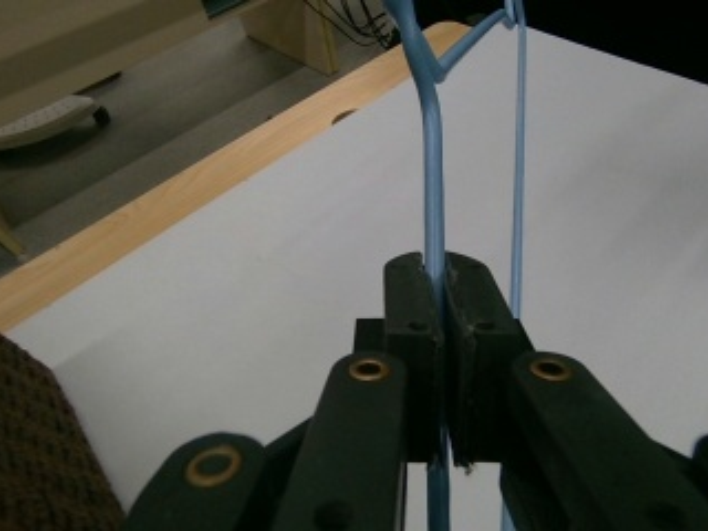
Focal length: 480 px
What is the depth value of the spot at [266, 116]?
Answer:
The spot at [266, 116] sits about 63.8 inches away.
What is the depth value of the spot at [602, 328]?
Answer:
The spot at [602, 328] sits about 12.3 inches away.
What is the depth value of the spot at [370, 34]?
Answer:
The spot at [370, 34] sits about 69.9 inches away.
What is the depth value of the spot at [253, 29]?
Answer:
The spot at [253, 29] sits about 76.9 inches away.
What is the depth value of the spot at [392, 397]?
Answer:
The spot at [392, 397] sits about 2.6 inches away.
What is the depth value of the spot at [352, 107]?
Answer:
The spot at [352, 107] sits about 21.8 inches away.
